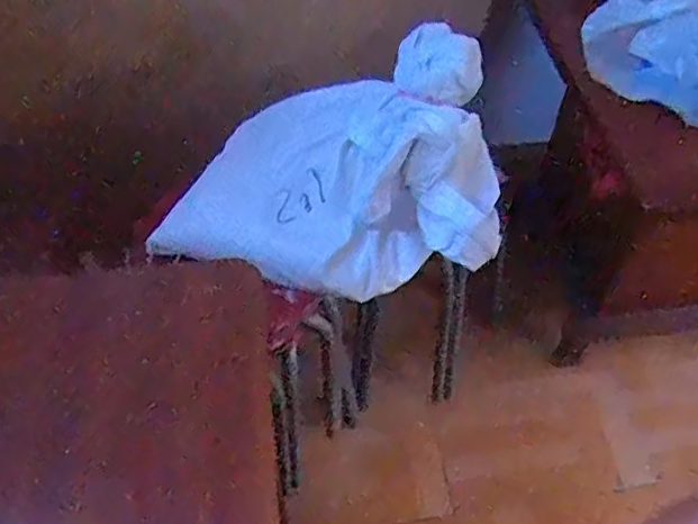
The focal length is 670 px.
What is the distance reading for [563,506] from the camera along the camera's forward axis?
4.201 feet

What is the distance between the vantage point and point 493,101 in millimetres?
917

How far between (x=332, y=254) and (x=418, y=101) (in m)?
0.218

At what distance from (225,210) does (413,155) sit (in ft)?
0.874

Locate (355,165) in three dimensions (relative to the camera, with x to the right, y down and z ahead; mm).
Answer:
(8, -117, 822)

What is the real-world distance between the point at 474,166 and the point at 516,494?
78.3 cm

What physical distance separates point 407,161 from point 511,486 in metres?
0.813

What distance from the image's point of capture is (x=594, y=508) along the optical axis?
126.8cm

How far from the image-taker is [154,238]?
0.861 meters

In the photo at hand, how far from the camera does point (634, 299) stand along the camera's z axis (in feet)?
3.662

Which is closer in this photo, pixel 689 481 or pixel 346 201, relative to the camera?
pixel 346 201

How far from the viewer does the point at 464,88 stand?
791 millimetres

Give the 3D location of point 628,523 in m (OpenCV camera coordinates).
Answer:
(0.520, 0.486, 1.253)

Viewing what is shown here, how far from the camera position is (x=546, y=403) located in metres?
1.265

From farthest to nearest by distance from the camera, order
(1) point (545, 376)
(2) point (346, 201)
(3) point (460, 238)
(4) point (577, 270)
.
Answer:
(1) point (545, 376) → (4) point (577, 270) → (2) point (346, 201) → (3) point (460, 238)

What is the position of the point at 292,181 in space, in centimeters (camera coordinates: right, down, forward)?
(-7.1, -10.1, 84.7)

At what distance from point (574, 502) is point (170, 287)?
0.846 m

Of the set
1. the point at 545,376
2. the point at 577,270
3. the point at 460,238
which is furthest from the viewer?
the point at 545,376

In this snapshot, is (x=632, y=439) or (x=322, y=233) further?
(x=632, y=439)

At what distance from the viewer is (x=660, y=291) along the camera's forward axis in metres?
1.089

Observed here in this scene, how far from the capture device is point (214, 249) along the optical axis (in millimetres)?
873

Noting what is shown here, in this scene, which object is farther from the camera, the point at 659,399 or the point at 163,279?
the point at 659,399

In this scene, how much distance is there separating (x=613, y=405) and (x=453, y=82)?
31.57 inches
